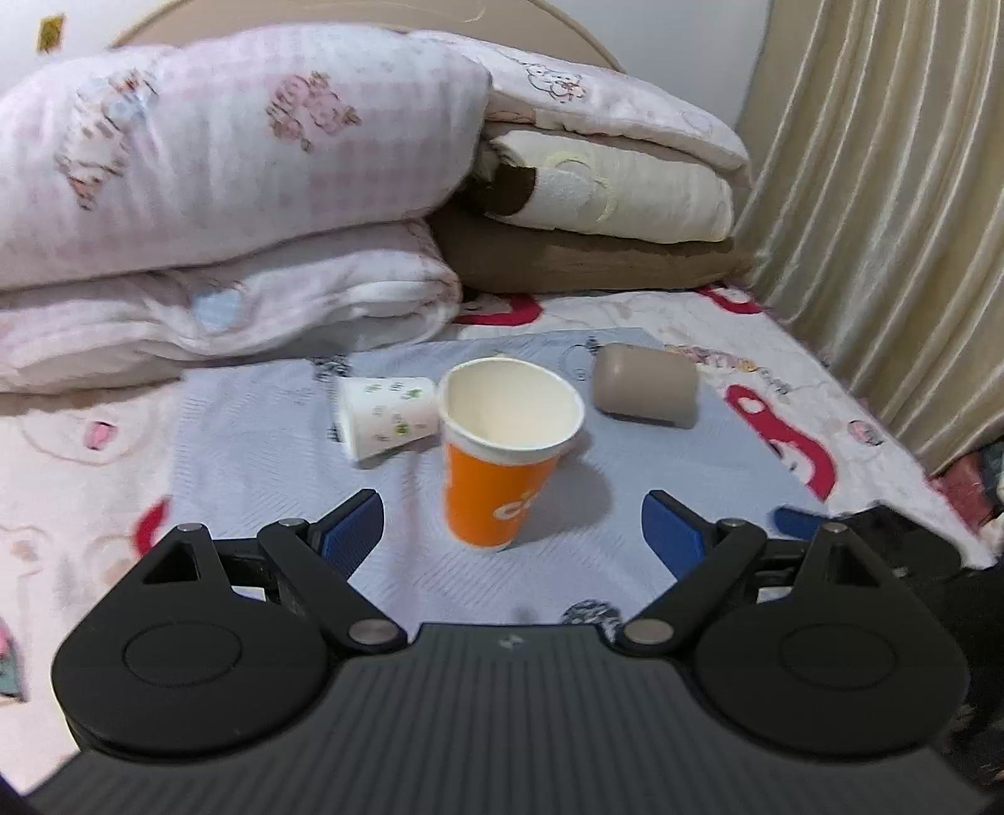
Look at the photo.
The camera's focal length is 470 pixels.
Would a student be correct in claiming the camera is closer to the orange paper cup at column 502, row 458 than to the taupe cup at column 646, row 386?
yes
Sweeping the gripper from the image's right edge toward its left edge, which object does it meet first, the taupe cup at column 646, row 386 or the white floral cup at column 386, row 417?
the taupe cup
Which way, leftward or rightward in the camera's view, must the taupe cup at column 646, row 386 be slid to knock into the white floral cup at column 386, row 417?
leftward
